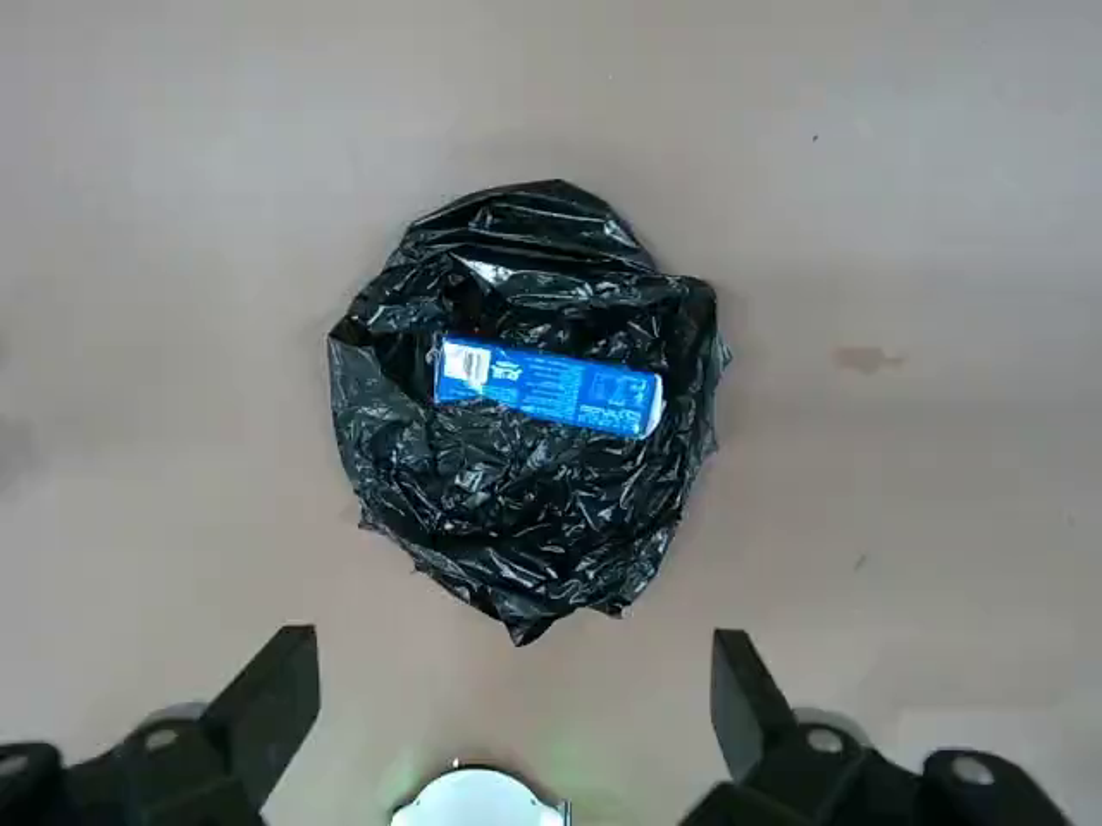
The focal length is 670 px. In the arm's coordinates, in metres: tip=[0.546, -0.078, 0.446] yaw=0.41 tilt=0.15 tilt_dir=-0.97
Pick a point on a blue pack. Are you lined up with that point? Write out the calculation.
Blue pack: at (546, 384)
Going straight down, the gripper lands at: (538, 355)
Offset right in the image ≈ 0.007 m
Offset up in the image ≈ -0.022 m
Image right, in the arm's axes = (cos(yaw), sin(yaw)) = (cos(0.41), sin(0.41)) = (0.917, 0.399)
Image up, in the arm's axes = (-sin(yaw), cos(yaw)) = (-0.399, 0.917)
Move = offset right × image right + offset up × image up = 0.007 × (0.917, 0.399) + (-0.022) × (-0.399, 0.917) = (0.015, -0.017) m
Goal = tip + move = (0.546, -0.078) + (0.015, -0.017) = (0.561, -0.095) m
Distance to move = √(0.015² + (-0.017)²) = 0.023 m
Lined up (within 0.02 m)? 0.023 ≥ 0.02, so no
